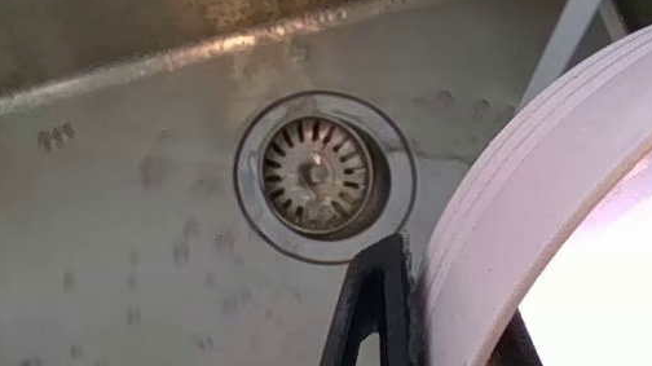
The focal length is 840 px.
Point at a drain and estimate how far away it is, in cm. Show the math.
Position in the image: (324, 166)
Opposite edges: (249, 218), (397, 130)
Size in pixels = √((397 - 249)² + (218 - 130)²) = 172 px
True size ≈ 11.4 cm
Depth = focal length · true size / size in pixels = 840 · 11.4 / 172 = 55.7 cm
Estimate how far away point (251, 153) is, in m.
0.54
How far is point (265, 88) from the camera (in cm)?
54.8
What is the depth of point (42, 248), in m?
0.51
